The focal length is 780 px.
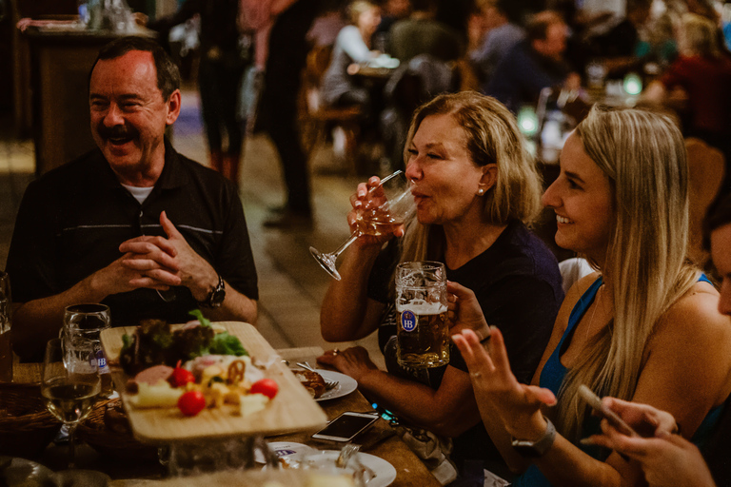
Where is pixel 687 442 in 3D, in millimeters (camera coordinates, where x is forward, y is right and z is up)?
(1240, 510, -316)

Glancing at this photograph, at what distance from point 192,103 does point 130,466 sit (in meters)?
13.1

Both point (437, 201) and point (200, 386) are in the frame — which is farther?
point (437, 201)

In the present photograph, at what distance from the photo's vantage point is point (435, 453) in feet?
6.16

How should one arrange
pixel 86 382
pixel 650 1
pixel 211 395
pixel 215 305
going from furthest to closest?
pixel 650 1 → pixel 215 305 → pixel 86 382 → pixel 211 395

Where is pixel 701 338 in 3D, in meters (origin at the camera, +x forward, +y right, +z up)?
(1.51, 0.65, -0.18)

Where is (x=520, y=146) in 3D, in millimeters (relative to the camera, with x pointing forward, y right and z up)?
(2176, 430, 271)

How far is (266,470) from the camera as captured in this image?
1.03m

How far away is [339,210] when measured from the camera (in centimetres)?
674

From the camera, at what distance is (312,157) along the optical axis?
350 inches

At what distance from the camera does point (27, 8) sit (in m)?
5.16

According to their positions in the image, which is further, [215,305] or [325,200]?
[325,200]

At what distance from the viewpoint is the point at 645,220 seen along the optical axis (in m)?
1.61

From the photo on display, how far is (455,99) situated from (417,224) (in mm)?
376

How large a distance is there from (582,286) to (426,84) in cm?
545

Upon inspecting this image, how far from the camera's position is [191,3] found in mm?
5656

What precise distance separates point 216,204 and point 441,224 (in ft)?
2.31

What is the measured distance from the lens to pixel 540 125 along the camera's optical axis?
6.33 meters

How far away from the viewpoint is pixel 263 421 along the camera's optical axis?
1026mm

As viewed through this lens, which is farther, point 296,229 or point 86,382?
point 296,229

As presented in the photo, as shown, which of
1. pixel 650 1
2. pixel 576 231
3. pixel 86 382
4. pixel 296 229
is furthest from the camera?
pixel 650 1

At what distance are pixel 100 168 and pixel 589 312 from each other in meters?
1.43

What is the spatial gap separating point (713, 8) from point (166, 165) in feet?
22.9
